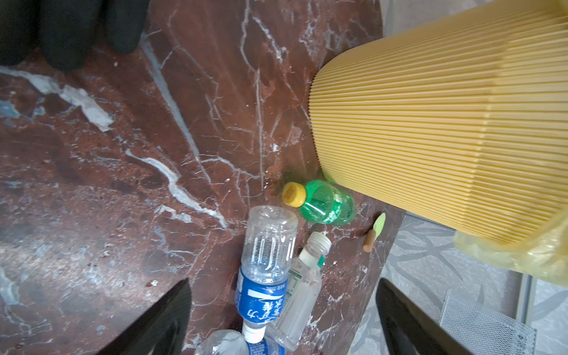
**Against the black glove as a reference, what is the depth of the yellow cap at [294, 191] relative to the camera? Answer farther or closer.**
farther

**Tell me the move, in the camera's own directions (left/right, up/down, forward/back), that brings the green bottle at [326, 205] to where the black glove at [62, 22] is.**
left: 19.2 cm; up: 12.2 cm; back: 16.6 cm

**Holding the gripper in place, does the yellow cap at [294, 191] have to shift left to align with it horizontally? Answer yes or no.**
yes

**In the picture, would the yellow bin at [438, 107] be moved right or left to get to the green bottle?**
left

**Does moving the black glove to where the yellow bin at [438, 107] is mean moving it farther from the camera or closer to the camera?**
farther

